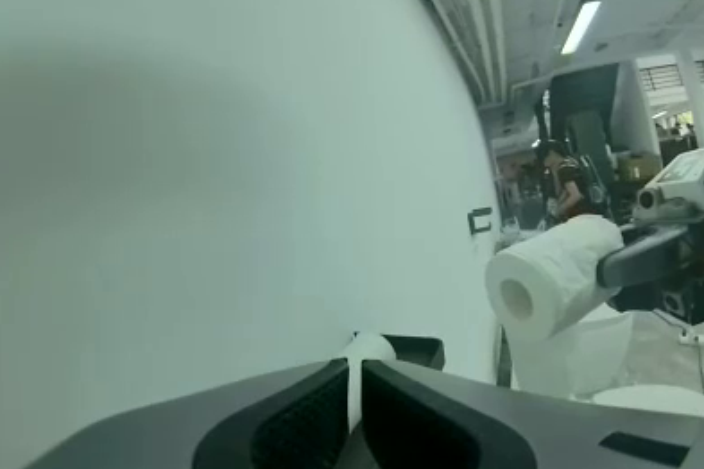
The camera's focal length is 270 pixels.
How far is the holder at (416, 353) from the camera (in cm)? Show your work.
Actual size ≈ 4.6 cm
Edges: (395, 350), (444, 353)
Size in pixels = √((444 − 395)² + (353 − 350)²) = 49 px
Depth = focal length × actual size / size in pixels = 270 × 4.6 / 49 = 25.3 cm
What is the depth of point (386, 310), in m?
0.37
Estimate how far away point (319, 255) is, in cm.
26.6
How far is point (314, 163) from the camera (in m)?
0.28
